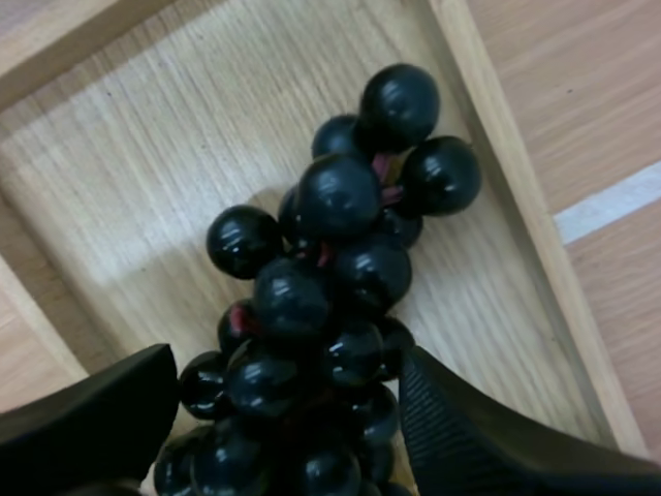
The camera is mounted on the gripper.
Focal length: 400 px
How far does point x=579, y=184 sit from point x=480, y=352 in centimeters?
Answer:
around 6.7 centimetres
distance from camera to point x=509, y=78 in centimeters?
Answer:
around 12.6 centimetres
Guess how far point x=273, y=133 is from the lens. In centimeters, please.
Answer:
around 12.6 centimetres
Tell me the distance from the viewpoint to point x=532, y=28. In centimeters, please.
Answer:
around 12.3 centimetres
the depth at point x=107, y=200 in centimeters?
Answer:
around 13.2 centimetres
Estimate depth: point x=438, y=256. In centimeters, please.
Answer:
around 13.3 centimetres
